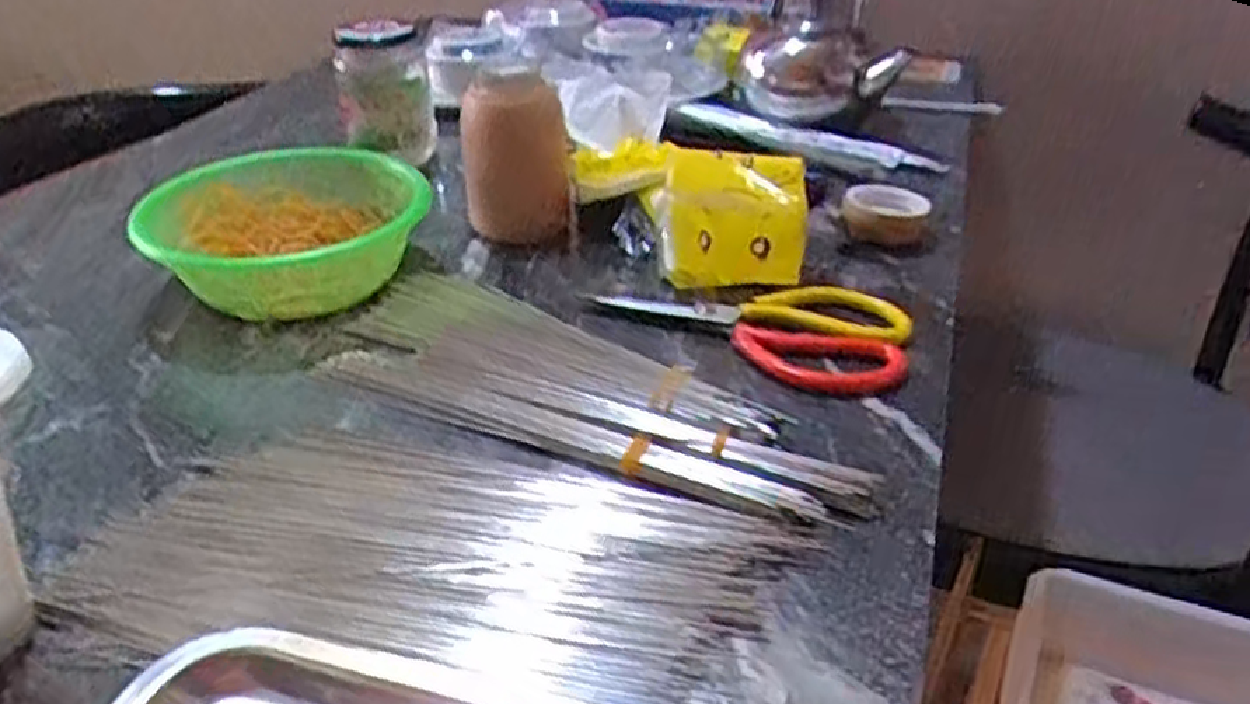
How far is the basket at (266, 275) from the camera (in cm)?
71.7
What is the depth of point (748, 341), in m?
0.624
